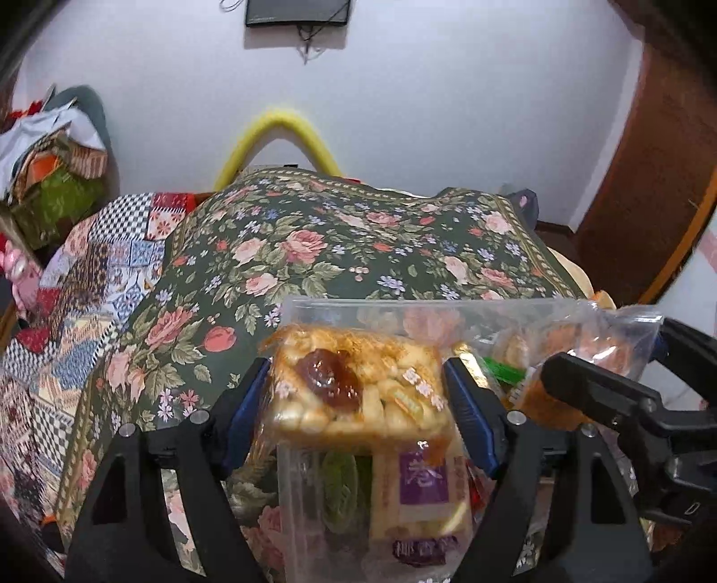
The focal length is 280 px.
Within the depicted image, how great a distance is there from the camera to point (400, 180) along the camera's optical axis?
4.339 feet

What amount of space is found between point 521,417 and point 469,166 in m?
1.52

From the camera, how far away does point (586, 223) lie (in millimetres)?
1516

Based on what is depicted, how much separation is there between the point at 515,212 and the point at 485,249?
151 mm

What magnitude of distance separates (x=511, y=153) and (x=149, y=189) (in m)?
1.97

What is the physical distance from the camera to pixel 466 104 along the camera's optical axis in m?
1.03

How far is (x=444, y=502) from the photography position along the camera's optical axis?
0.09m

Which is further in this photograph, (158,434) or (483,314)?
(483,314)

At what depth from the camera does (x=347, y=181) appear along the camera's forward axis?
56.8 cm

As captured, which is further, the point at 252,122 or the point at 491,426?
the point at 252,122

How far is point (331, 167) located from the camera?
119.7cm

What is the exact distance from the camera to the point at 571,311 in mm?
194

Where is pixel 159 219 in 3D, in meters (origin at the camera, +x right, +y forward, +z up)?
(-0.510, 0.552, 0.178)

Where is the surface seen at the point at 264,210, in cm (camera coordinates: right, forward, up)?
(-13.1, 35.4, 10.9)

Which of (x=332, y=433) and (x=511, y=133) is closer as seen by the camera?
(x=332, y=433)

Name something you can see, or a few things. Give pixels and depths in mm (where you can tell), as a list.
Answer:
- clear plastic box (403, 305)
- patchwork quilt (103, 269)
- wooden door (650, 180)
- purple-labelled bar (424, 480): 96 mm
- dark floral bedspread (359, 251): 294 mm
- red date (359, 390): 94 mm

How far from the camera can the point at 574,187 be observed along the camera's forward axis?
145.7 cm

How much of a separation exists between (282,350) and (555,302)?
0.22m
